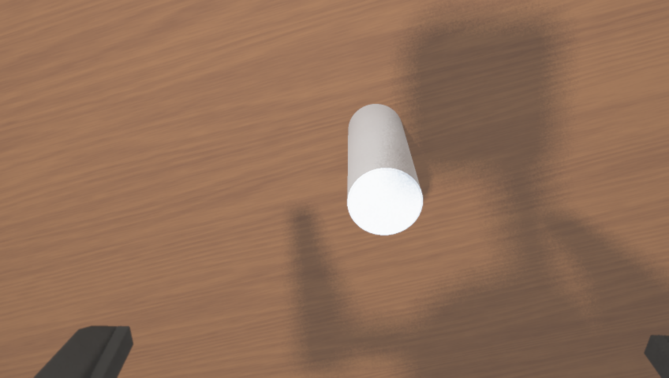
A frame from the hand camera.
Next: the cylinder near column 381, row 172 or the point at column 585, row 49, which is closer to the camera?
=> cylinder near column 381, row 172
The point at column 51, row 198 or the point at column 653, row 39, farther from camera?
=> point at column 51, row 198
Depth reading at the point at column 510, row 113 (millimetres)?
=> 261
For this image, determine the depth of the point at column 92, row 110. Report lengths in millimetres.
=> 266
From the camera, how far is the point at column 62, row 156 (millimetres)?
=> 278
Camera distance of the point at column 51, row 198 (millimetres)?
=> 289
